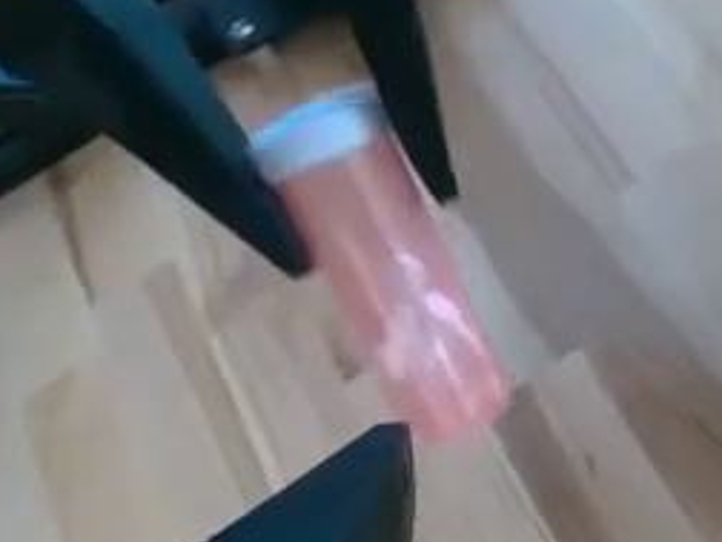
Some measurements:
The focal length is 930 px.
Relative to the camera, pixel (101, 279) sits at a depth of 44.2 centimetres.
The camera is separated from pixel (236, 457) by 38.3 centimetres.
The estimated depth of pixel (376, 417) from the camera is 36.7 centimetres.
Pixel (159, 239) lies at roughly 43.9 centimetres from the camera.
The real-world distance between pixel (161, 253) and pixel (236, 457) is approximately 10.4 centimetres.
